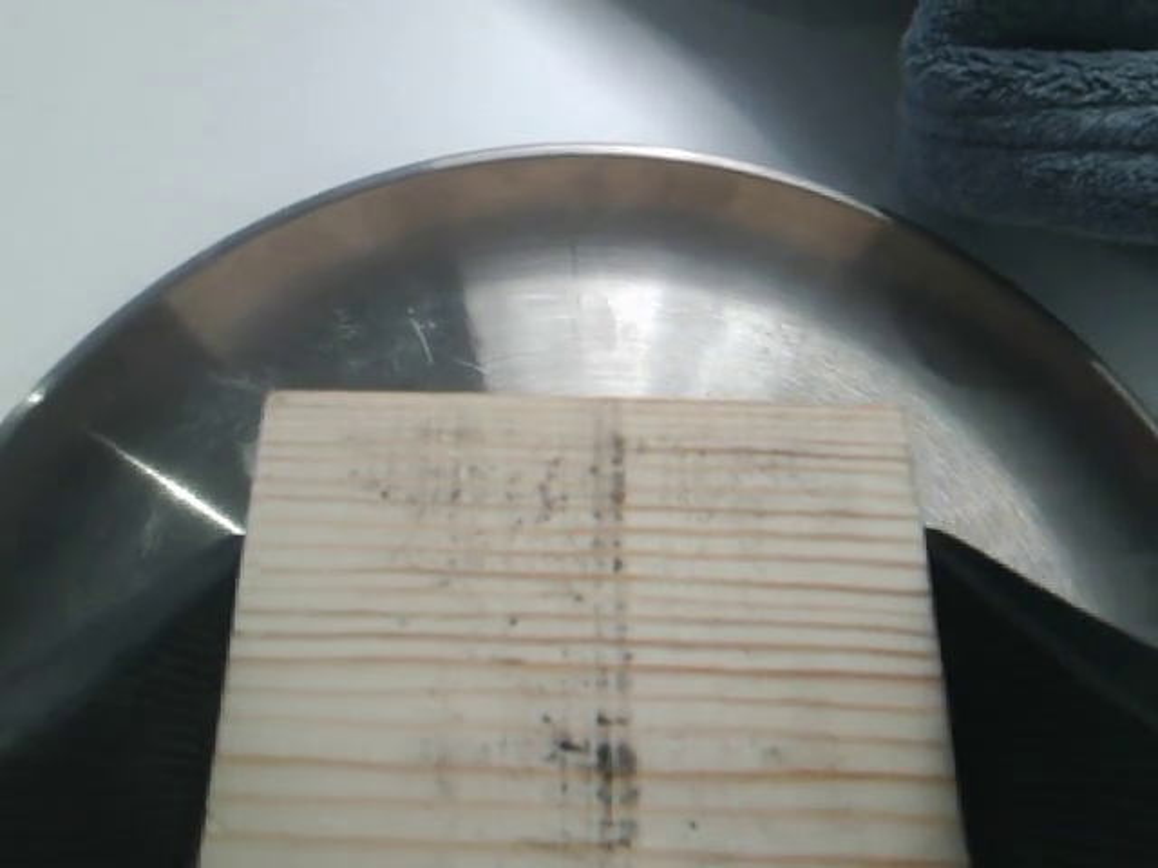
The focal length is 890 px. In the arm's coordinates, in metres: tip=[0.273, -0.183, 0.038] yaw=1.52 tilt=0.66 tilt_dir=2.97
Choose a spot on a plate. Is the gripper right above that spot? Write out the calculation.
Plate: pixel (545, 270)
Going straight down, the gripper lands at: (588, 631)
Offset right in the picture: about -0.003 m
Offset up in the picture: about 0.081 m
Picture right, in the arm's axes = (cos(yaw), sin(yaw)) = (cos(1.52), sin(1.52)) = (0.051, 0.999)
Picture up, in the arm's axes = (-sin(yaw), cos(yaw)) = (-0.999, 0.051)
Move = offset right * picture right + offset up * picture up = -0.003 * (0.051, 0.999) + 0.081 * (-0.999, 0.051) = (-0.081, 0.001) m
Target = tip + move = (0.273, -0.183) + (-0.081, 0.001) = (0.192, -0.182) m
Length of the move = sqrt((-0.081)^2 + 0.001^2) = 0.081 m
Lined up (within 0.02 m)? 0.081 >= 0.02, so no
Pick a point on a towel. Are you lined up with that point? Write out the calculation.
Towel: pixel (1032, 94)
Going straight down, the gripper lands at: (588, 631)
Offset right in the picture: about 0.084 m
Offset up in the picture: about 0.097 m
Picture right, in the arm's axes = (cos(yaw), sin(yaw)) = (cos(1.52), sin(1.52)) = (0.051, 0.999)
Picture up, in the arm's axes = (-sin(yaw), cos(yaw)) = (-0.999, 0.051)
Move = offset right * picture right + offset up * picture up = 0.084 * (0.051, 0.999) + 0.097 * (-0.999, 0.051) = (-0.093, 0.089) m
Target = tip + move = (0.273, -0.183) + (-0.093, 0.089) = (0.180, -0.094) m
Length of the move = sqrt((-0.093)^2 + 0.089^2) = 0.129 m
Lined up (within 0.02 m)? 0.129 >= 0.02, so no
